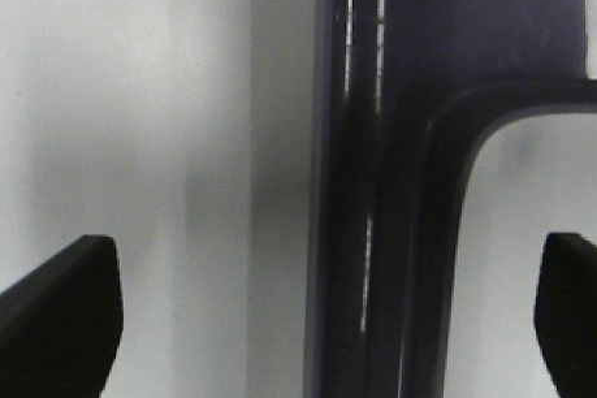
Along the gripper's pointing direction, the dustpan handle at (371, 259) lies ahead of the fingertips by 35 millimetres.
For alignment with the dustpan handle at (371, 259), the direction of travel is right.
